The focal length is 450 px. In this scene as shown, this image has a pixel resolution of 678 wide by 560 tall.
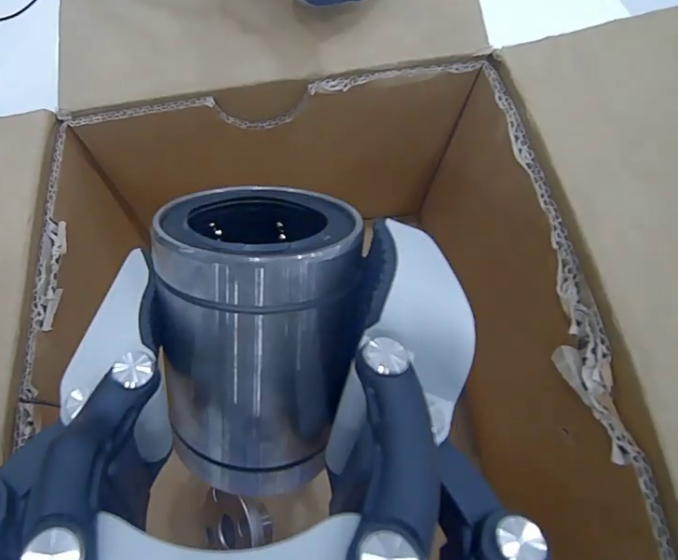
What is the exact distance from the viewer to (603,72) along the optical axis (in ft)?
0.706

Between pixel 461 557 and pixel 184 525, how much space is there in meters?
0.266

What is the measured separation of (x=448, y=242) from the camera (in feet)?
1.029

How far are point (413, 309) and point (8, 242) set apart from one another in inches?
7.40

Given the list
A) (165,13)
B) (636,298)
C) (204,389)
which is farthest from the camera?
(165,13)

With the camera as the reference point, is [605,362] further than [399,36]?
No

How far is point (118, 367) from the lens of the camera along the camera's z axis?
0.253ft

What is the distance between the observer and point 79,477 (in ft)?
0.206

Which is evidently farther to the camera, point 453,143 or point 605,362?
point 453,143

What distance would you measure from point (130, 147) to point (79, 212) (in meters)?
0.049

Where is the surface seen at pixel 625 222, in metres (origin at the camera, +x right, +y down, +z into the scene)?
(0.109, -0.022, 0.191)

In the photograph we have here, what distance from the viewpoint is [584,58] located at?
0.219 m

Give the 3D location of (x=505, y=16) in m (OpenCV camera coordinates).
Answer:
(0.163, -0.259, 0.456)

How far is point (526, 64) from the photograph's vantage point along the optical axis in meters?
0.222

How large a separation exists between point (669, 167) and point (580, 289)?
62 millimetres

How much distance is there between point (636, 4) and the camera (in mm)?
1432

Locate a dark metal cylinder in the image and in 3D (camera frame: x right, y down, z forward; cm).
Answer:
[252,332], at (-1.8, 1.1, 9.0)

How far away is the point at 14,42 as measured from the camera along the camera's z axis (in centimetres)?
117.7
